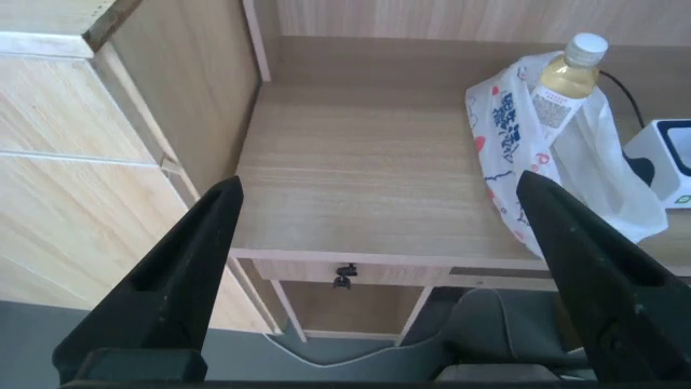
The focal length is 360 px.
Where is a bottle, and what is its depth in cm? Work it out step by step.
Pixel: (565, 86)
Opposite edges: (545, 68), (585, 98)
Apparent span = sqrt((585 - 545)^2 + (98 - 68)^2) = 50 px
Actual span: about 5.8 cm
Distance from the camera = focal length * actual span / apparent span = 360 * 5.8 / 50 = 41.8 cm
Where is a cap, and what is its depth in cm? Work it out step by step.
Pixel: (586, 48)
Opposite edges: (586, 34), (586, 66)
Apparent span = 66 - 34 = 32 px
Actual span: about 3.5 cm
Distance from the camera = focal length * actual span / apparent span = 360 * 3.5 / 32 = 39.4 cm
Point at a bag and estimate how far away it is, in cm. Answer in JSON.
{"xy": [584, 163], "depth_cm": 50.0}
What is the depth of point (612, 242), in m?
0.093
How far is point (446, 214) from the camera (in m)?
0.469
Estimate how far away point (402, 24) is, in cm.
66.2
